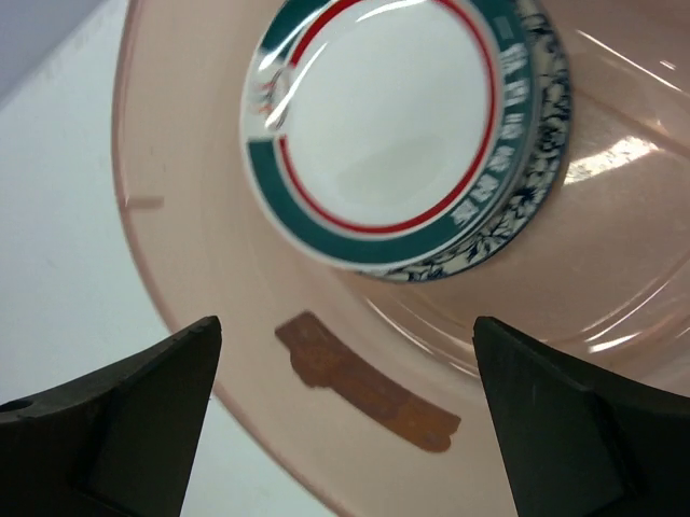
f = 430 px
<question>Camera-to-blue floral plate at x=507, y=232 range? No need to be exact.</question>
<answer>27 centimetres</answer>
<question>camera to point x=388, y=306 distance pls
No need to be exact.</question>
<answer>36 centimetres</answer>
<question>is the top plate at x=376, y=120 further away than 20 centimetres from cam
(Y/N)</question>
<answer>Y</answer>
